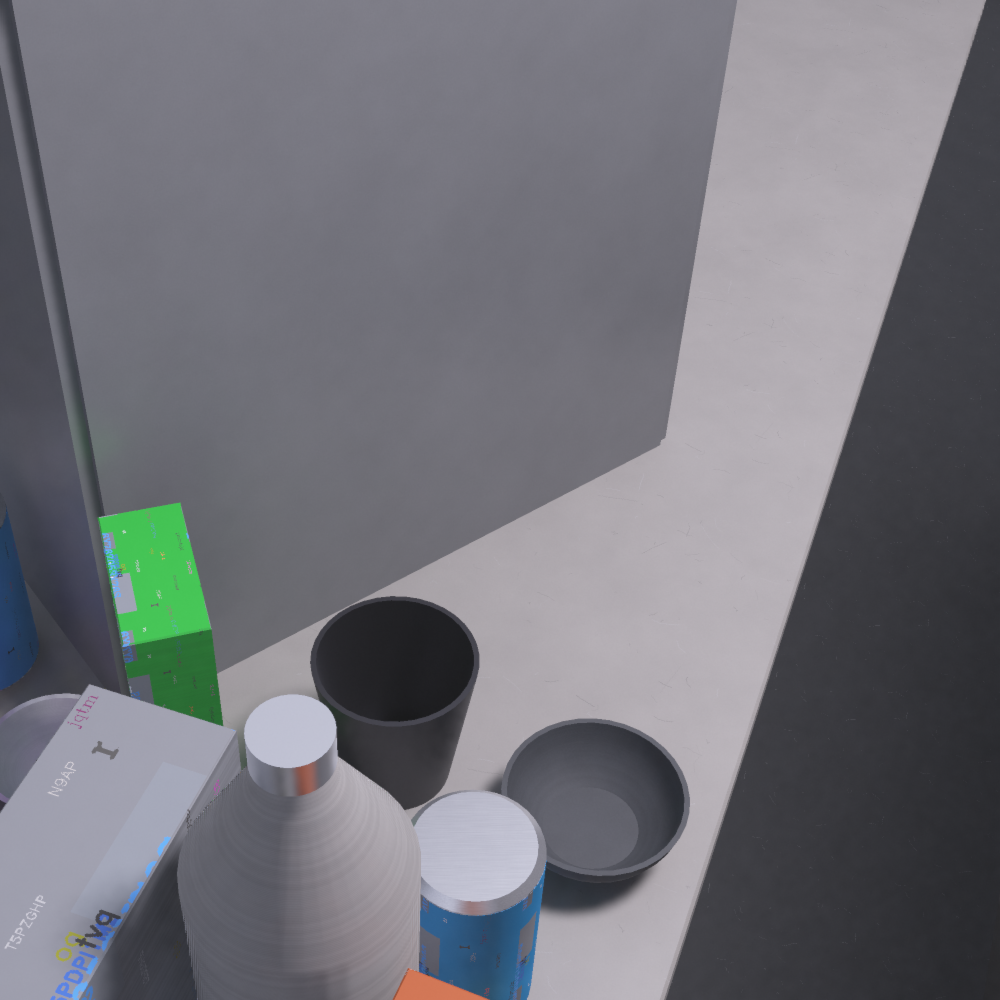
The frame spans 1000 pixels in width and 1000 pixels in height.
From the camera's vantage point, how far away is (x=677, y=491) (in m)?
1.054

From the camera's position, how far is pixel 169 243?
71.0 cm

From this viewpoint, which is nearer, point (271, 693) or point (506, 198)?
point (506, 198)

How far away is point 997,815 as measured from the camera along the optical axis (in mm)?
1720

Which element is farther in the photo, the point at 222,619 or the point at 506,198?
the point at 222,619

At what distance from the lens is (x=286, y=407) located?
0.824 m

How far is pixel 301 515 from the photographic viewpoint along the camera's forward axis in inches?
34.82

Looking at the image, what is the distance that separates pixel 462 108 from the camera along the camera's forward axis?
77.6 cm

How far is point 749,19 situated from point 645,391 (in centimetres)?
67.6

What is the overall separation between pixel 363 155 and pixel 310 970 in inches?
15.56

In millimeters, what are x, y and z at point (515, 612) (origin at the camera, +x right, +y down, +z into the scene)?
(10, 70, 968)

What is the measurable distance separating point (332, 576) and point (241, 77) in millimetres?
345

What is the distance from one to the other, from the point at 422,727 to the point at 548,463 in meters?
0.271

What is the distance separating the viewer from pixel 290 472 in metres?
0.857

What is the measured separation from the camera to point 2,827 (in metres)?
0.592

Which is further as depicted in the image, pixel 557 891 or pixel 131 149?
pixel 557 891

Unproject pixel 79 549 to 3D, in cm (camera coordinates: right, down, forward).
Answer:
(-22.3, 2.6, 82.4)
